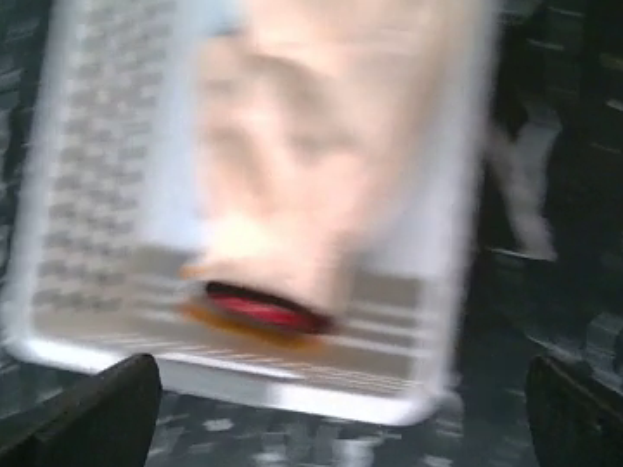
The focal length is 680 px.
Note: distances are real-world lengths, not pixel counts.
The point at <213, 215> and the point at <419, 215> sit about 10.7 centimeters from each other.
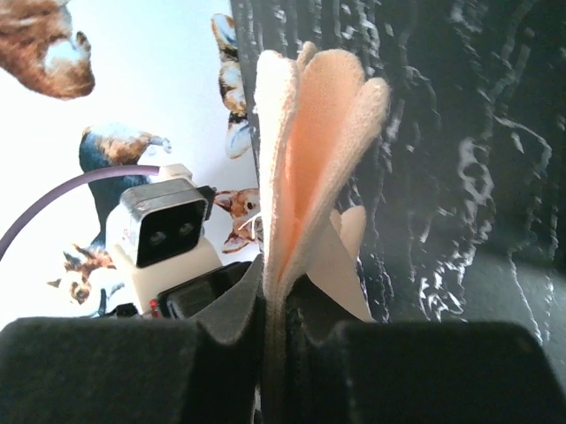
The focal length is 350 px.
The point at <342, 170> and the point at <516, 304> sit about 18.9 centimeters from each other.
